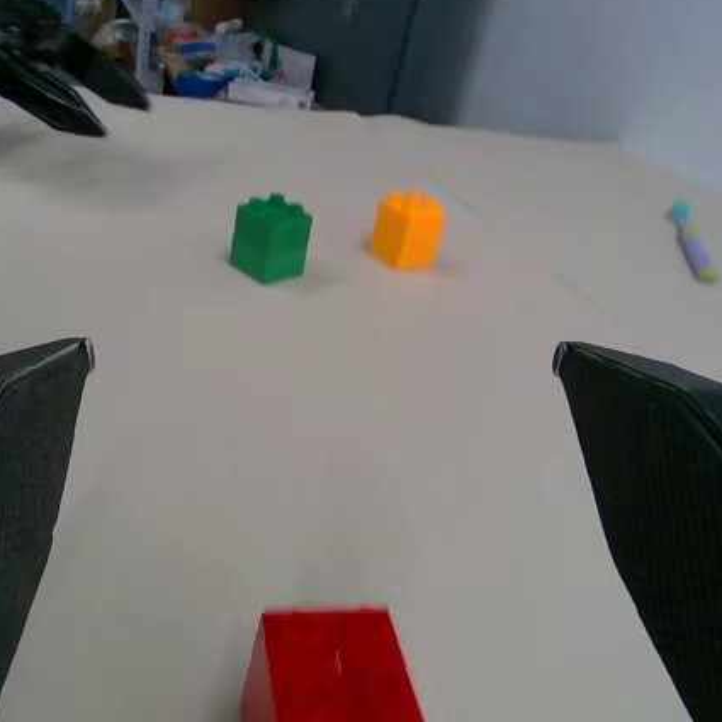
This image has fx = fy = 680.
- If pixel rows were numbered from the bottom of the photo upward, which of the red cube at [323, 666] or the yellow-orange cube at [411, 219] would sit on a lower-numbered row?
- The red cube.
- With a dark bar growing down from the image's top, would the yellow-orange cube at [411, 219] stay uncovered longer than the red cube at [323, 666]?
- No.
- If they were exactly equal in size, which would fill more of the frame: the red cube at [323, 666] or the yellow-orange cube at [411, 219]?
- The red cube.
